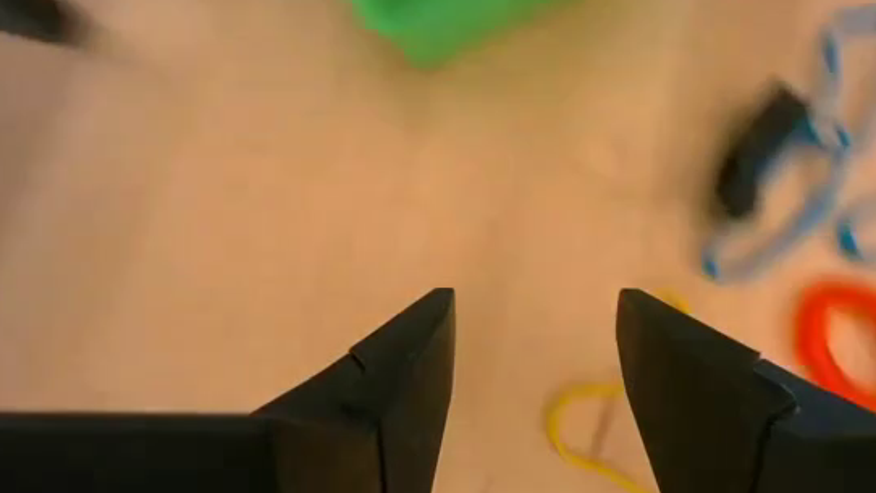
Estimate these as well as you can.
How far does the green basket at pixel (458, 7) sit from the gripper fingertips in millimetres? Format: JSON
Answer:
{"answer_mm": 101}
